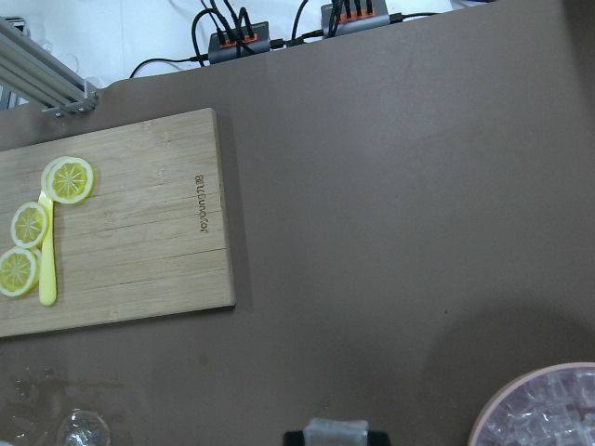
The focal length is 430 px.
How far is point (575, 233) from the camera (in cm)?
44.5
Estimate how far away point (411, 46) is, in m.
0.511
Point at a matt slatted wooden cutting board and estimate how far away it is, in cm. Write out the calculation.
Location: (143, 248)
Edge pixels: (95, 132), (119, 320)
Size in pixels = sqrt((119 - 95)**2 + (320 - 132)**2) = 190 px
Actual size ~ 23.8 cm
Depth = focal length * actual size / size in pixels = 430 * 23.8 / 190 = 53.9 cm
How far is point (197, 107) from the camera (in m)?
0.545
